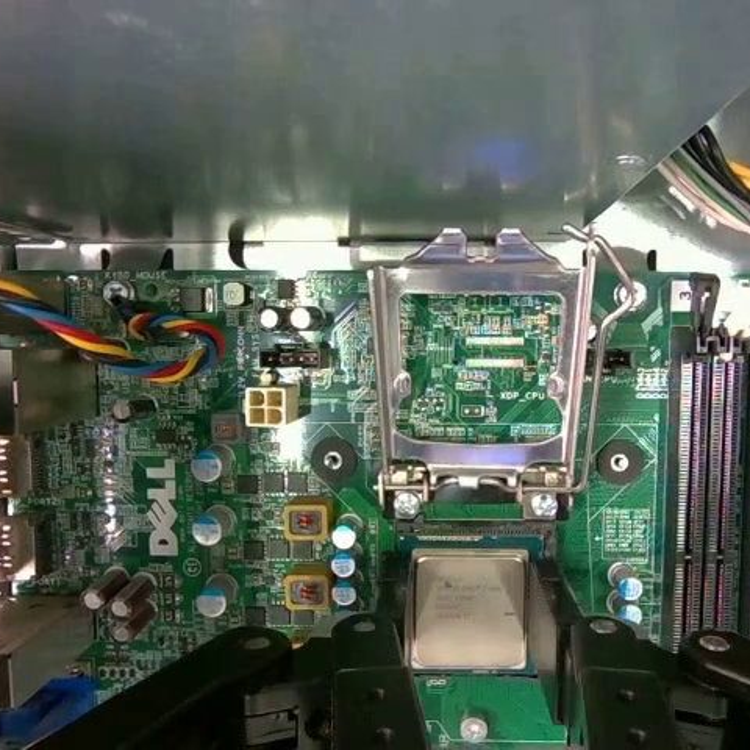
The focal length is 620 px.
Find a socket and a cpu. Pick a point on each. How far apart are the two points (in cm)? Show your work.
Socket: at (469, 536), depth ~ 16.0 cm
Cpu: at (469, 607), depth ~ 15.8 cm
Difference in the image plane ~ 1.8 cm
Depth difference = 16.0 - 15.8 = 0.2 cm
Distance = sqrt(difference in the image plane**2 + depth difference**2) = sqrt(1.8**2 + 0.2**2) = 1.8 cm
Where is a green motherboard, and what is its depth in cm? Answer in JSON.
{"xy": [153, 467], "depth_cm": 16.4}
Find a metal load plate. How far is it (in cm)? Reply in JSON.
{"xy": [482, 275], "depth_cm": 13.3}
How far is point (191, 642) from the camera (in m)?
0.168
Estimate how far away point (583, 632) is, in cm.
11.8
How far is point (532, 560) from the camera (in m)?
0.156
